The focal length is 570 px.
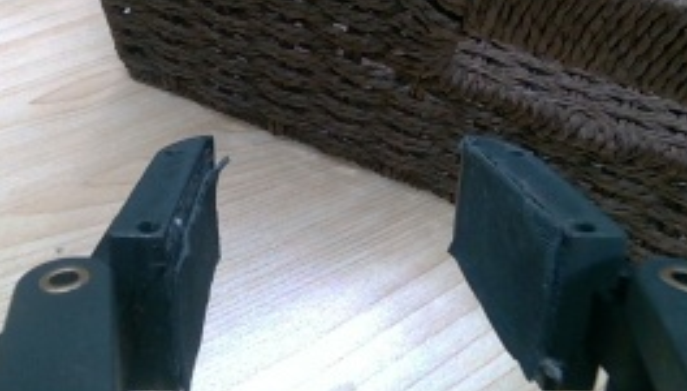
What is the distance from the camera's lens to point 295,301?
216 millimetres

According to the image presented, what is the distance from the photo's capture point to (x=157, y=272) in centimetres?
7.0

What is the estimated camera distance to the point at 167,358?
74mm

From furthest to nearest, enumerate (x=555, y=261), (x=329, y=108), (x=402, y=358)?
(x=329, y=108) → (x=402, y=358) → (x=555, y=261)

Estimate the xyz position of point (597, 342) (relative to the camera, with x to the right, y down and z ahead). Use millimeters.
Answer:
(32, 19, 79)

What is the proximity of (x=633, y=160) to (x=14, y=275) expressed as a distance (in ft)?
0.744

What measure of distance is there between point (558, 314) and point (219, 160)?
0.618ft

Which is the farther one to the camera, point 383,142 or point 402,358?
point 383,142

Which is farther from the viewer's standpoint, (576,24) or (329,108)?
(329,108)

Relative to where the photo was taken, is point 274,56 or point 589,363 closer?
point 589,363

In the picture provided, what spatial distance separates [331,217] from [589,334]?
0.163 metres

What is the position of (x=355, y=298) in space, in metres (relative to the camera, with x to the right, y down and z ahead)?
(0.004, 0.039, 0.220)

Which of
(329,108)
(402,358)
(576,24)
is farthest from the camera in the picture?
(329,108)

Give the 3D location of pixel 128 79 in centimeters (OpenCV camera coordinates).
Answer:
(-10.4, -5.6, 26.2)

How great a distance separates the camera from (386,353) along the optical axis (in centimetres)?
21.1

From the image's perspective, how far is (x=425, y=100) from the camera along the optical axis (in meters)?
0.213

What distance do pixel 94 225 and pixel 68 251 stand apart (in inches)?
0.56

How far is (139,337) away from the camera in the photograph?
7.2cm

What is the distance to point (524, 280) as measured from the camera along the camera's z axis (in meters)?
0.082

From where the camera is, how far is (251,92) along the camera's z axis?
0.787ft

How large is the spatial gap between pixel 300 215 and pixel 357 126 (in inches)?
1.71

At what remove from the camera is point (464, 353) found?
0.215m

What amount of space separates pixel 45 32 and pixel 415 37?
0.196 meters
